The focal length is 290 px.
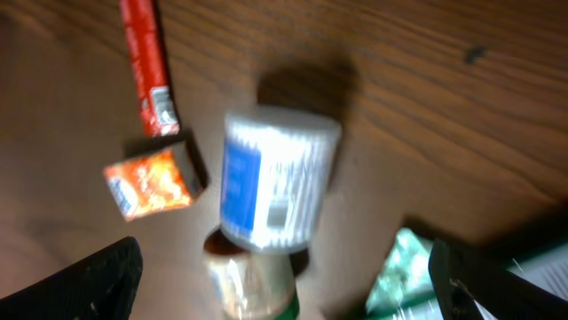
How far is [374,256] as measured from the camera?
25.8 cm

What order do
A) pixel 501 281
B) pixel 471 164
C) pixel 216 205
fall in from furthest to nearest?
pixel 216 205 → pixel 471 164 → pixel 501 281

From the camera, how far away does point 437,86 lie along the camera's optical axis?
0.212 metres

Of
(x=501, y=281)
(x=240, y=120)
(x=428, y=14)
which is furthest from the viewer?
(x=428, y=14)

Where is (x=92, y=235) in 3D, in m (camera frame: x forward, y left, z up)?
(0.311, 0.206, -0.083)

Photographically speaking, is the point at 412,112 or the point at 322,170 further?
the point at 412,112

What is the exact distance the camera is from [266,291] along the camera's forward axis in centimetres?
21.4

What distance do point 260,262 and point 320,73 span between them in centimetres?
15.0

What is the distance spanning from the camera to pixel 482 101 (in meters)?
0.209

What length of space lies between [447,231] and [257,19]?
9.12 inches

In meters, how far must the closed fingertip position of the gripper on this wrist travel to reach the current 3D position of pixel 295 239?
0.099

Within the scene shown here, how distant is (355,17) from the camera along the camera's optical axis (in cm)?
20.9

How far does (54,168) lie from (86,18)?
0.511 feet

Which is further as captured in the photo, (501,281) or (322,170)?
(322,170)

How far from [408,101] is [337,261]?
0.153 m

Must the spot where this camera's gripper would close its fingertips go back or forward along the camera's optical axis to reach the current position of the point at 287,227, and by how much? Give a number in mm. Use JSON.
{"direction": "forward", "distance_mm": 91}

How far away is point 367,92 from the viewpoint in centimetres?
22.2

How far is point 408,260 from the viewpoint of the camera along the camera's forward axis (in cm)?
23.3

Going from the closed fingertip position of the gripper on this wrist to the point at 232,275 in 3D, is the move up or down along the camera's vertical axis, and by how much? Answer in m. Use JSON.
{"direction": "down", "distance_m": 0.050}

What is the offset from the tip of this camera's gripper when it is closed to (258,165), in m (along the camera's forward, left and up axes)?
(0.077, 0.013, 0.031)

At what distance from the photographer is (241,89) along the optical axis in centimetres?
23.9

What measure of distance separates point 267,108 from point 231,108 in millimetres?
34

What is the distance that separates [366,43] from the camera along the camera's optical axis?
0.213 metres

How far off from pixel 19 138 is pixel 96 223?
4.55 inches

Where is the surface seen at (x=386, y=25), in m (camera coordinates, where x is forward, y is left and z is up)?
(0.207, -0.076, 0.096)

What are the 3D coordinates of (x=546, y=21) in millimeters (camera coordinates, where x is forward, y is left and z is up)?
(190, -176, 91)

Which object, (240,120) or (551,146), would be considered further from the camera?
(551,146)
